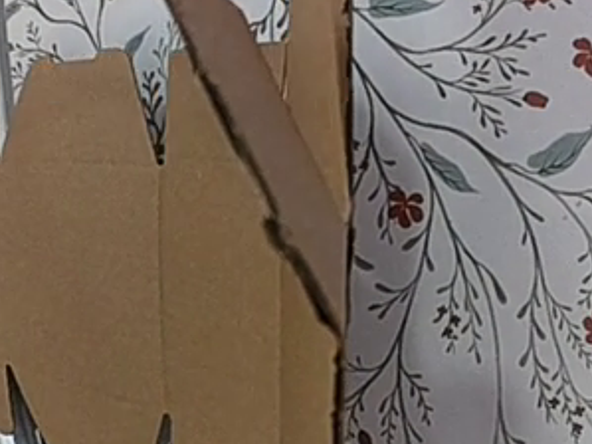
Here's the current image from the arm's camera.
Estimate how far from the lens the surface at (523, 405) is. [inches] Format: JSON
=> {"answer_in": 9.2}
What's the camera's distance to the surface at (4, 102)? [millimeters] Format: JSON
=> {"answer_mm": 358}
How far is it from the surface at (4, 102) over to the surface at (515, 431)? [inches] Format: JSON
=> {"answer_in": 12.3}
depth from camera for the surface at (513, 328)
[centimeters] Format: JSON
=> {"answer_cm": 23.9}
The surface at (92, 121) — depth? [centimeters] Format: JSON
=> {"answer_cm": 31.1}
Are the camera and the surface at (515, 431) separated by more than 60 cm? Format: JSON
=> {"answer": false}
